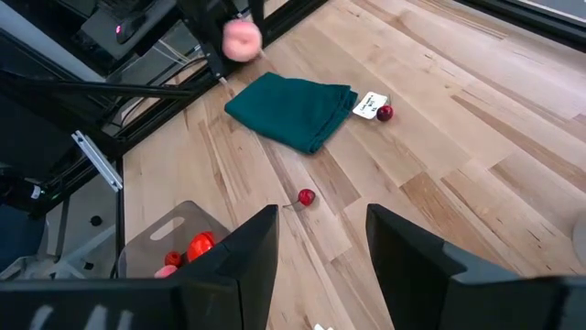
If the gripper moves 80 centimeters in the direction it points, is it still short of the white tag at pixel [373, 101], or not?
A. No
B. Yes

A. No

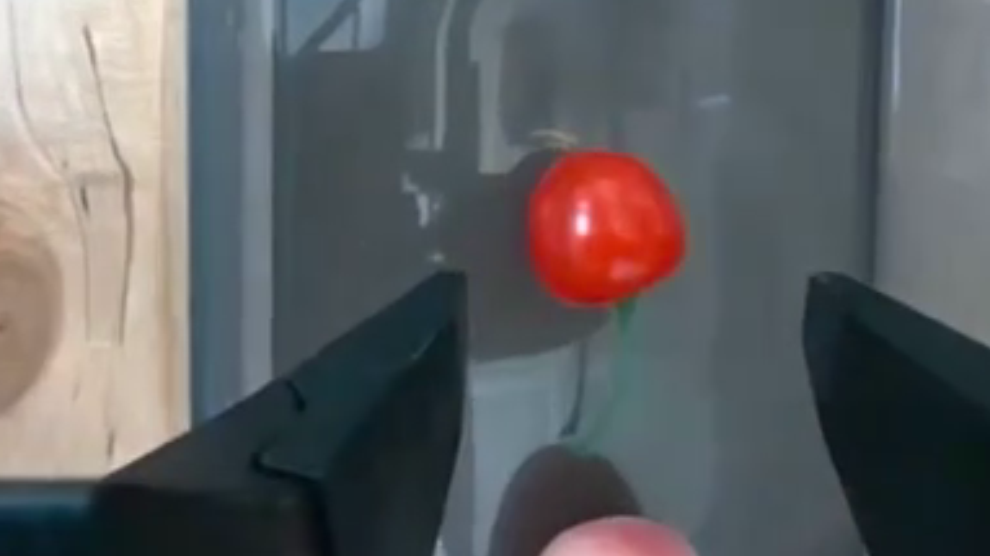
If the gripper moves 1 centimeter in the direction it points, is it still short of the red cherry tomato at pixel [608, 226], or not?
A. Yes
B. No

A. Yes

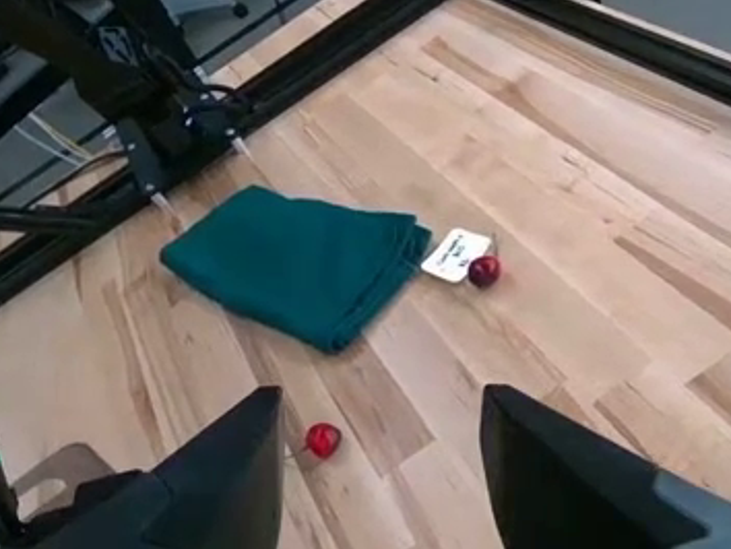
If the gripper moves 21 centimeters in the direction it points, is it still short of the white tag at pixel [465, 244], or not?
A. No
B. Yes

B. Yes

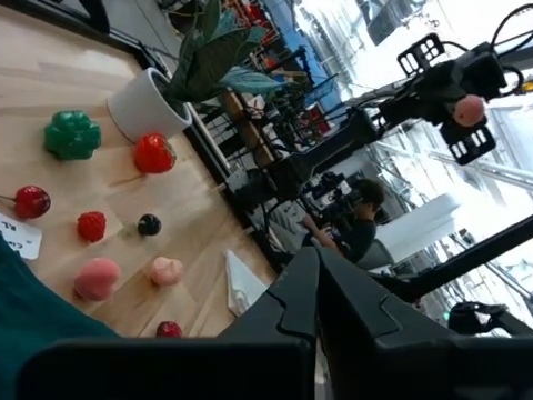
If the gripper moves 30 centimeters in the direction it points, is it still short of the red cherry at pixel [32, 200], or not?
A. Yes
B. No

B. No

